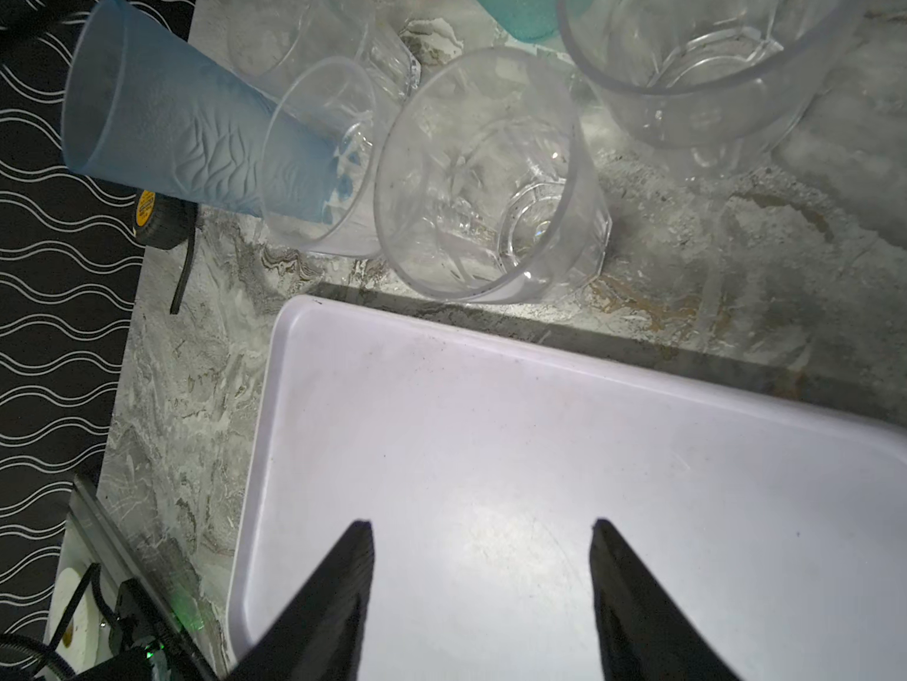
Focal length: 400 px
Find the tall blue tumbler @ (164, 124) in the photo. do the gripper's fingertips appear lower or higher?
lower
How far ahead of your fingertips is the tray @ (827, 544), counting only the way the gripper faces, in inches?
1.4 inches
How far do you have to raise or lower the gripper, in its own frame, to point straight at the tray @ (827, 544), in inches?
down by 1.8 inches
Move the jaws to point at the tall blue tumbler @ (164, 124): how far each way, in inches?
left by 6.4 inches, up by 3.2 inches
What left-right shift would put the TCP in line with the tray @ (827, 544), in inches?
right by 5.0 inches
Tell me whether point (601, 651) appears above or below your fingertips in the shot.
below
